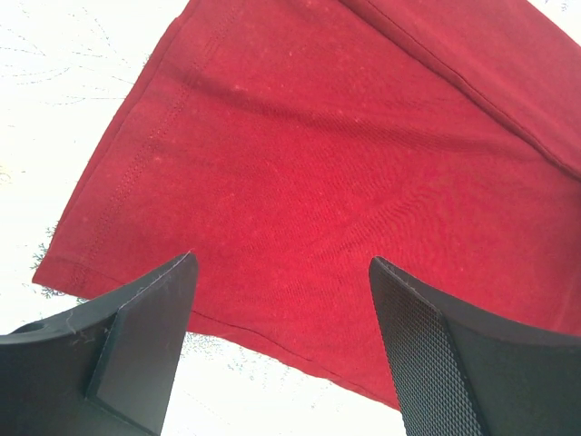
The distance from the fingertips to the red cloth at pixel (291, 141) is 0.136 metres.
